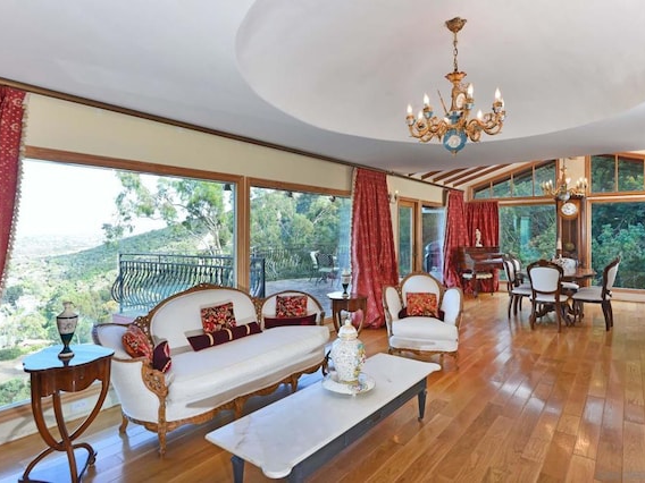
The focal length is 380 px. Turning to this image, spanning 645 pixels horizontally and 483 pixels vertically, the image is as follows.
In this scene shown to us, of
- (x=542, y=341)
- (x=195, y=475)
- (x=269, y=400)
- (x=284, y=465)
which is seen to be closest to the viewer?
(x=284, y=465)

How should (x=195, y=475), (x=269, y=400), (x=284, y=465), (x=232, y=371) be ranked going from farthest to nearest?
(x=269, y=400) → (x=232, y=371) → (x=195, y=475) → (x=284, y=465)

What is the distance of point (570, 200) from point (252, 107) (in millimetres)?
8284

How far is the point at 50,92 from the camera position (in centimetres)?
292

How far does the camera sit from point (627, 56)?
3.04 meters

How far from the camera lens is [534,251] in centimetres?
938

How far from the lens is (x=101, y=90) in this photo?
2944 mm

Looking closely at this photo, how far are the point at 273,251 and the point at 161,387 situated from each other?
102 inches

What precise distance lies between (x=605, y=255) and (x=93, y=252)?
31.8 feet

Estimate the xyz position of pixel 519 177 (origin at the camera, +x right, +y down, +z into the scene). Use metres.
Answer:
(4.90, -1.60, 9.55)

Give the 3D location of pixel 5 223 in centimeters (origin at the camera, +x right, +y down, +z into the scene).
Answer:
(-225, -12, 271)

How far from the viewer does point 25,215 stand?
3005 millimetres

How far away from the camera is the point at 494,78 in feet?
12.0

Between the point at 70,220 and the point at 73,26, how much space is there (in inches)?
69.8

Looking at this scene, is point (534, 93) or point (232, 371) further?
point (534, 93)

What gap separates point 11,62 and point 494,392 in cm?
456

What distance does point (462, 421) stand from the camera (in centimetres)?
303

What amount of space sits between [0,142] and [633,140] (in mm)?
6169

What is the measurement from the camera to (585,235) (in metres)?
8.60

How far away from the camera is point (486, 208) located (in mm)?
9904

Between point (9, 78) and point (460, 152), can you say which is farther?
point (460, 152)

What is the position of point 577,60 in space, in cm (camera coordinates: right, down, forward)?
(214, -152, 322)

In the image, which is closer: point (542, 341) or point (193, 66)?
point (193, 66)
